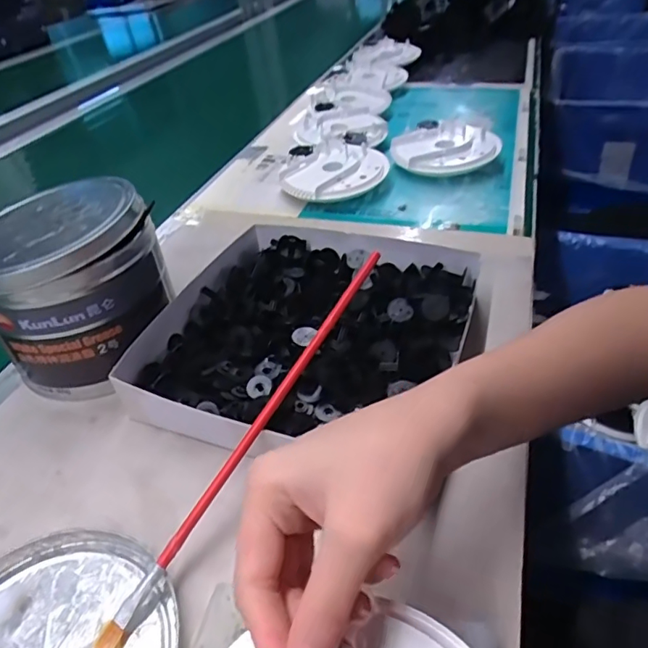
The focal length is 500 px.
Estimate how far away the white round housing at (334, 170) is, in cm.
57.7
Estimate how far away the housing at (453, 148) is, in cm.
59.6
